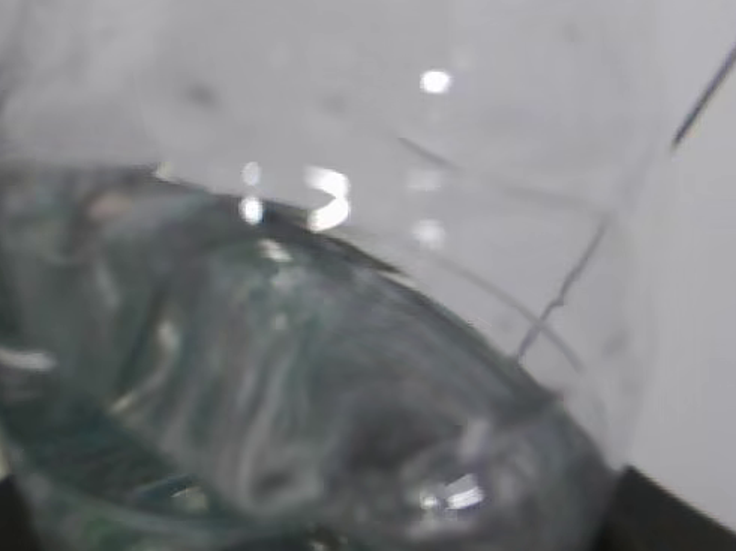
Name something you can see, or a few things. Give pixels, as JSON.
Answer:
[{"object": "cestbon", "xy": [294, 396]}]

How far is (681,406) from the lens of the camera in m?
0.398

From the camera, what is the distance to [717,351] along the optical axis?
1.277ft

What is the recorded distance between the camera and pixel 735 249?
1.253 ft

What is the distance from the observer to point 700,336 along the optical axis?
0.391 metres

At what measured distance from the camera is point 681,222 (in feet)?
1.282

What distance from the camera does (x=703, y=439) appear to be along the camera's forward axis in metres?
0.395

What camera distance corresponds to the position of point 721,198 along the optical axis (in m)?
0.382
